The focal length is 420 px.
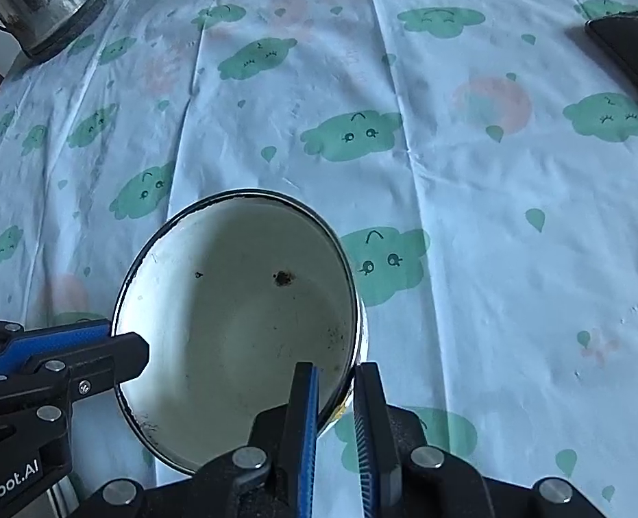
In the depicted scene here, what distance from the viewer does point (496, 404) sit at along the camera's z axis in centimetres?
18.3

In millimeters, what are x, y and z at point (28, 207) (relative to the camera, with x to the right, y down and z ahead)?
(-304, -55, 363)

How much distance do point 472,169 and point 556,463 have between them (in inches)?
6.64

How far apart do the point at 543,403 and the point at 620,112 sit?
0.649 feet

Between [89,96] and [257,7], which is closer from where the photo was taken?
[257,7]

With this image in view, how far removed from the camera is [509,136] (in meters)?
0.23

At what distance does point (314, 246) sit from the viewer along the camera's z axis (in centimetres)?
15.9

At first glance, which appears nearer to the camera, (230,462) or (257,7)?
(230,462)

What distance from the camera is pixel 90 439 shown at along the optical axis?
9.36 inches

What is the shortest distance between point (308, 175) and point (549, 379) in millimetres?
185

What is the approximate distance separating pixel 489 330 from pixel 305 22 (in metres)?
0.30

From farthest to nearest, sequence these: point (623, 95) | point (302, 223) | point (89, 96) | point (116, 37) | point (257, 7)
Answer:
point (116, 37), point (89, 96), point (257, 7), point (623, 95), point (302, 223)

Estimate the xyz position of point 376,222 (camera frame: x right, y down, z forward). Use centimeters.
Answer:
(3.3, -2.1, 23.8)

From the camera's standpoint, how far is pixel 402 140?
0.25m

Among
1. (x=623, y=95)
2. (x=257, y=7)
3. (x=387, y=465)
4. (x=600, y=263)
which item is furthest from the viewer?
(x=257, y=7)

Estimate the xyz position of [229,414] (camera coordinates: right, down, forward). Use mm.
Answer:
(-37, 63, 161)

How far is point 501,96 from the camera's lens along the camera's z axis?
24.7cm

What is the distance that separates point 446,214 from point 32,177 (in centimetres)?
42.2

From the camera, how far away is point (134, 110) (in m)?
0.36

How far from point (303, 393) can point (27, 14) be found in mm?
704

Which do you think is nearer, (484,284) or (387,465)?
(387,465)

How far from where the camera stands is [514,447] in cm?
17.2

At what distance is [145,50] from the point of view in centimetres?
40.0
